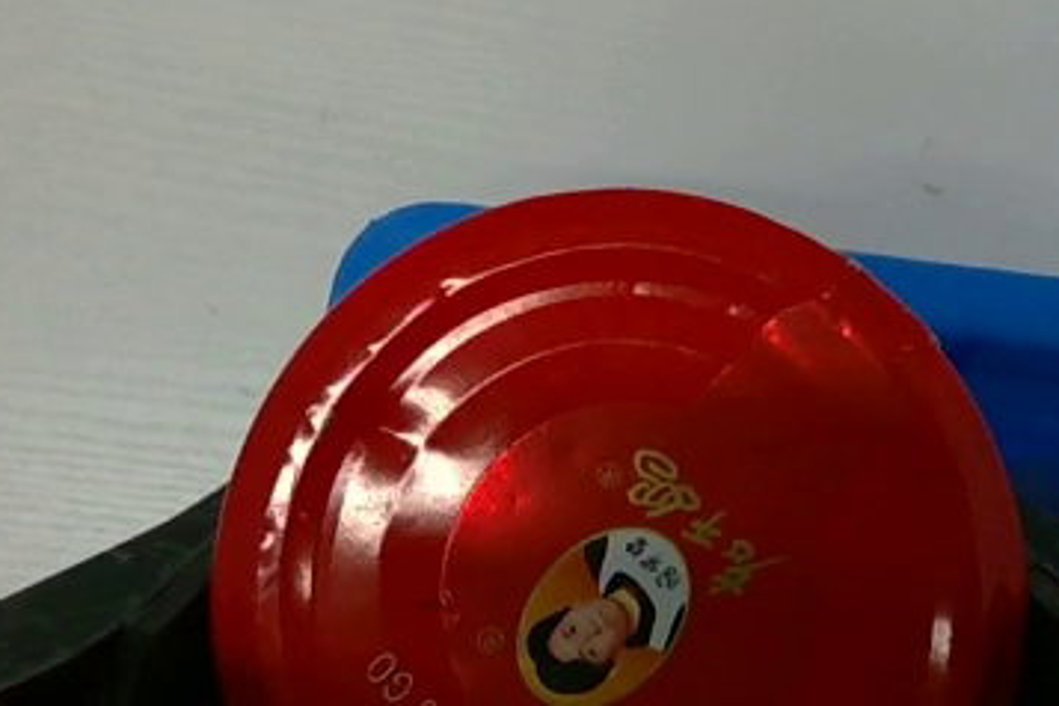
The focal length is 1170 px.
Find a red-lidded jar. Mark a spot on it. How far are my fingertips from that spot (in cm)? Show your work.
Where the fingertips would meet: pixel (615, 461), depth ≈ 14.9 cm
Red-lidded jar: pixel (621, 591), depth ≈ 9.5 cm
Forward = object depth − fingertip depth = 9.5 − 14.9 = -5.4 cm
Right of the fingertips ≈ 0.0 cm
Down from the fingertips ≈ 0.3 cm
Straight-line distance = √(forward² + right² + down²) = √((-5.4)² + 0.0² + 0.3²) = 5.4 cm
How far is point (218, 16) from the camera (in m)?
0.263
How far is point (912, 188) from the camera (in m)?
0.260
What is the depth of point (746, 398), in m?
0.099
